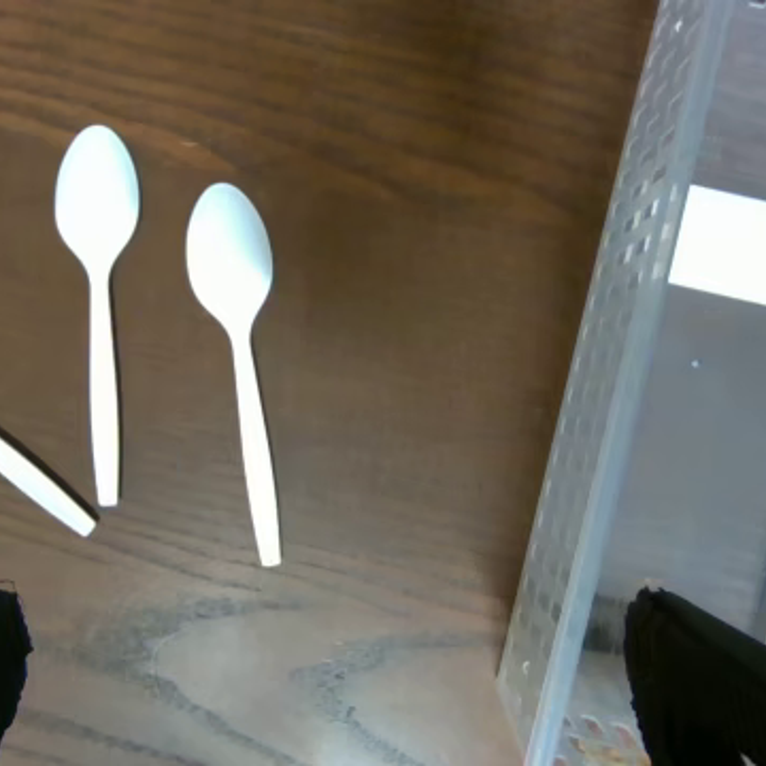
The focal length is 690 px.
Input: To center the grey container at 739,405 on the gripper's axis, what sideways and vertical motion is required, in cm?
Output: right: 18.5 cm, then down: 6.9 cm
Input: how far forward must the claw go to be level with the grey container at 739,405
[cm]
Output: 19.6 cm
